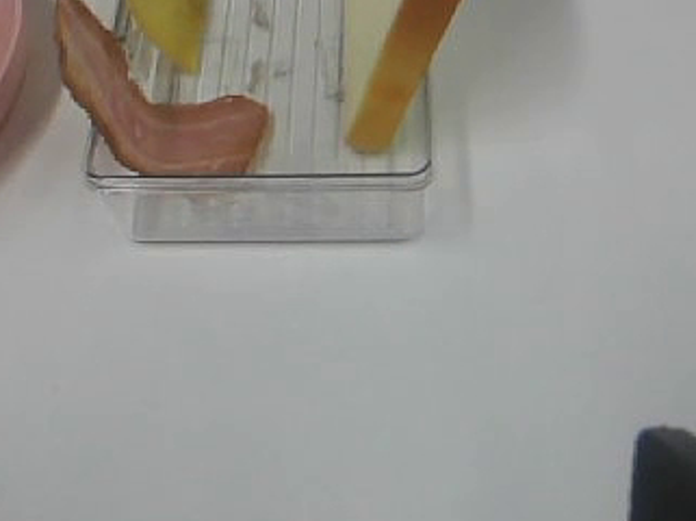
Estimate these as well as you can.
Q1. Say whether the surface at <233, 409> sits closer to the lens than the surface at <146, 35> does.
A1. yes

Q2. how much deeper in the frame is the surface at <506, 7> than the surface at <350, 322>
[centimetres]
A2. approx. 9cm

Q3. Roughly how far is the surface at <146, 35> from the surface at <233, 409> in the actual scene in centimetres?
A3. approx. 17cm

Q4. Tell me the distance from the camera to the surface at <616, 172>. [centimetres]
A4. approx. 45cm

